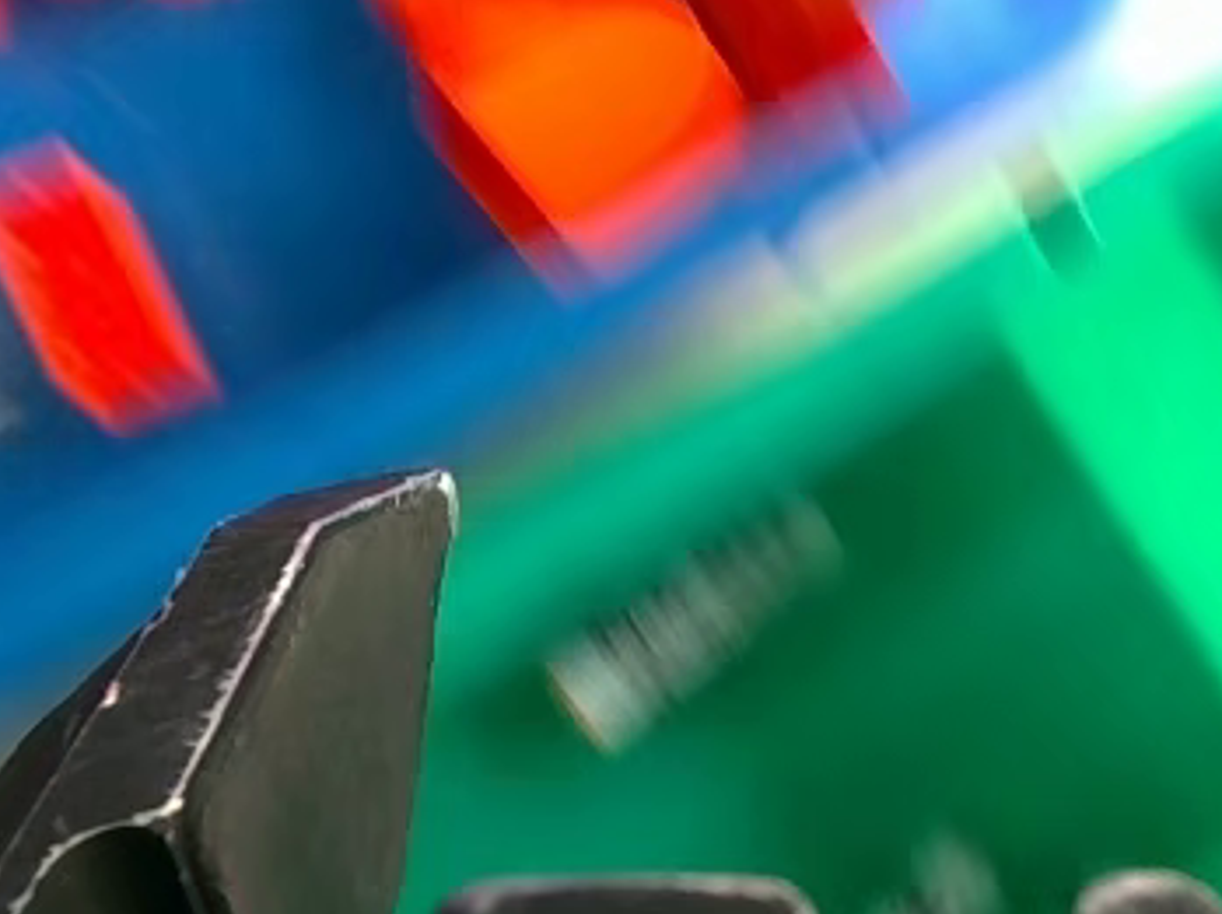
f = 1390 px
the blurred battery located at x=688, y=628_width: 1.5 centimeters
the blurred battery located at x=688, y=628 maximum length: 4.4 centimeters
